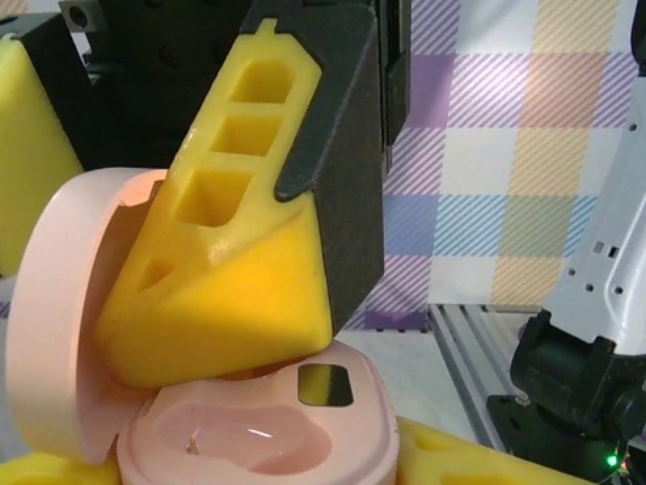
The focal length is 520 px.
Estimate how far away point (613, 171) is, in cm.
35.9
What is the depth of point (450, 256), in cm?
71.7
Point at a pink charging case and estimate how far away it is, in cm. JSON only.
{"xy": [243, 475], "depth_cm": 5.9}
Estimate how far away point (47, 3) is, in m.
0.634
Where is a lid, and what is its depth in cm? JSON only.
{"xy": [71, 410], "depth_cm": 6.1}
